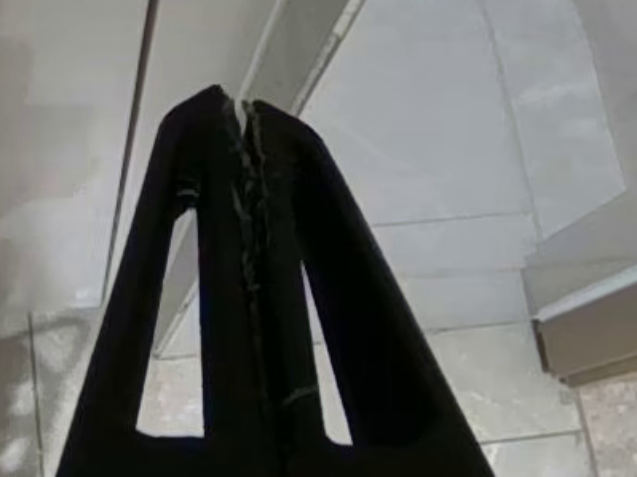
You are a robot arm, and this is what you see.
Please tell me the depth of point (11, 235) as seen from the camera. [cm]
It's 73 centimeters away.
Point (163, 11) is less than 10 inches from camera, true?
No.
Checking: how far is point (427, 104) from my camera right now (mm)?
Point (427, 104) sits about 490 millimeters away.
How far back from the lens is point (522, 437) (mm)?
Roughly 1102 millimeters from the viewpoint.
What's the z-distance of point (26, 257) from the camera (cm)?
The camera is 80 centimeters from point (26, 257).
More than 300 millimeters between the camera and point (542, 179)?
Yes.
